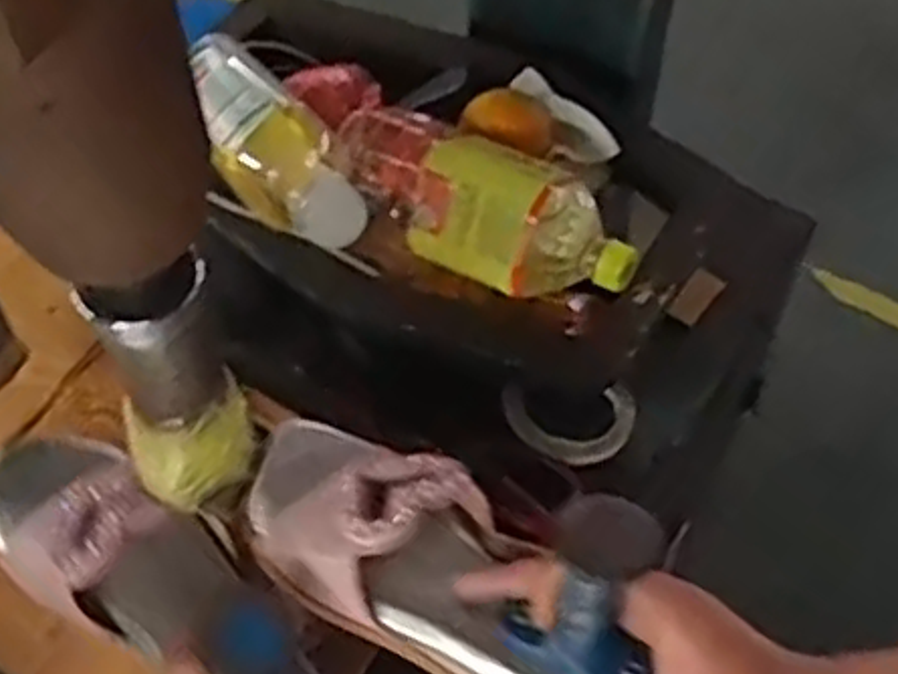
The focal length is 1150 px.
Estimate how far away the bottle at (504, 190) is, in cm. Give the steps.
Edge pixels: (334, 149), (635, 270)
Actual span ≈ 21.9 cm
Span in pixels = √((635 − 334)² + (270 − 149)²) = 324 px
Distance = focal length × actual span ÷ span in pixels = 1150 × 21.9 ÷ 324 = 77.7 cm
